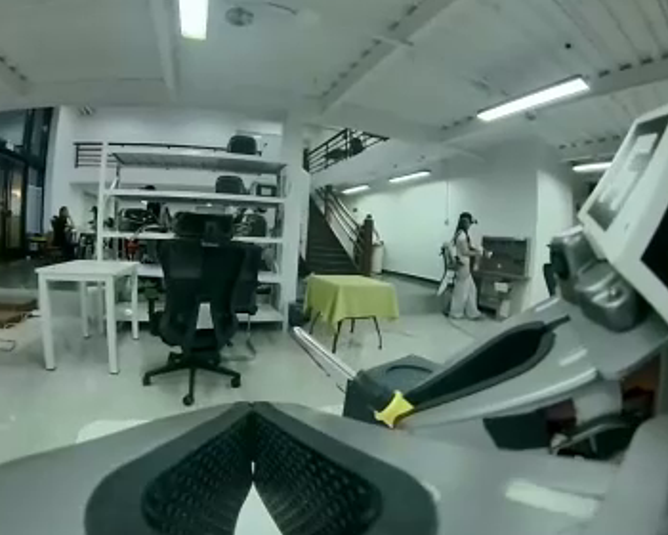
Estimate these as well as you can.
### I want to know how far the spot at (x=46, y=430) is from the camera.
88 cm

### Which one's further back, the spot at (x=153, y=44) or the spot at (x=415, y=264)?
the spot at (x=415, y=264)

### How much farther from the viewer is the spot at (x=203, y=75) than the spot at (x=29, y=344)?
112 cm

